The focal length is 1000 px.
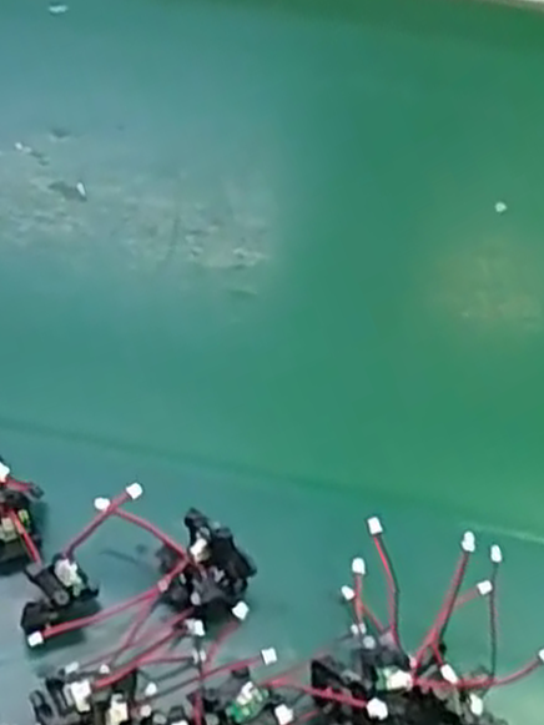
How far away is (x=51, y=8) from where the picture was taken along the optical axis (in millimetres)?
616

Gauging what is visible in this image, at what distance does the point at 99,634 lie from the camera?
0.380 meters

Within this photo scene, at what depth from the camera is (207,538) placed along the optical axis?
37.5cm

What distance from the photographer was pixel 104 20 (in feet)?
2.075

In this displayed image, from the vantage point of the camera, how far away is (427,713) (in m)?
0.359

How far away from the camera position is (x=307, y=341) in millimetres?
883

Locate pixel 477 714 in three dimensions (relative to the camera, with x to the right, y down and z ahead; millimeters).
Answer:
(70, 121, 360)

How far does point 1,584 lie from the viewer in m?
0.385

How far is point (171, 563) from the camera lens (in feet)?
1.237

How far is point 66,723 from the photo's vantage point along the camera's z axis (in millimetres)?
335
